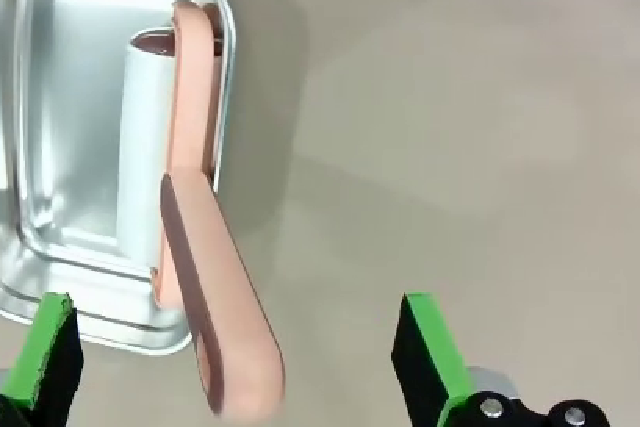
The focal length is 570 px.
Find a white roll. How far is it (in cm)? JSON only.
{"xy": [149, 64], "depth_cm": 22.0}
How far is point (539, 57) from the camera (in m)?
0.24
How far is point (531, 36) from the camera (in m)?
0.24
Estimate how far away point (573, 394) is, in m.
0.31
